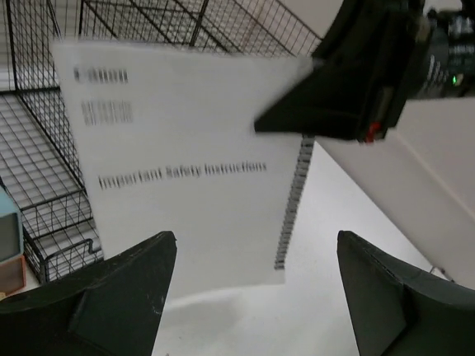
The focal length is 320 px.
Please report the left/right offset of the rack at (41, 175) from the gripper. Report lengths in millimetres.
left 283 millimetres
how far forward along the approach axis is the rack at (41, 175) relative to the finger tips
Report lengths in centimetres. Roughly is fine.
21 centimetres
